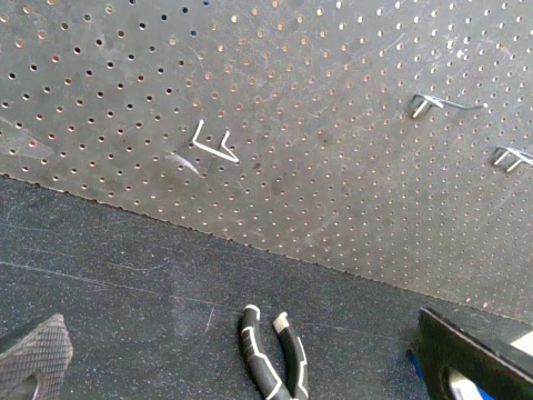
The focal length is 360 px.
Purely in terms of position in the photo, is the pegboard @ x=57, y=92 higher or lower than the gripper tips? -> Higher.
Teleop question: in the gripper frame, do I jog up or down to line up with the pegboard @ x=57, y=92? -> Up.
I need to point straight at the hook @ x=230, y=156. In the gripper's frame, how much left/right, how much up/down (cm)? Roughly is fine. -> 2 centimetres to the left and 5 centimetres down.
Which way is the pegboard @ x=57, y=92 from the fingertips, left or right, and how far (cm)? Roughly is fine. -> 16 centimetres to the left.
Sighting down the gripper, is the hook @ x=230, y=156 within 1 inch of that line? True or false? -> False.
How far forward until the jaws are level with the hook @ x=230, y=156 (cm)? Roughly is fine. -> About 27 centimetres.
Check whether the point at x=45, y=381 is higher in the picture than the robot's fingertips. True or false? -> False.
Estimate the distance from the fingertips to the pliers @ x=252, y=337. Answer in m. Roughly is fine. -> About 0.21 metres.
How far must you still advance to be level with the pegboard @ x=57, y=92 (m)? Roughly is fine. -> About 0.22 metres.
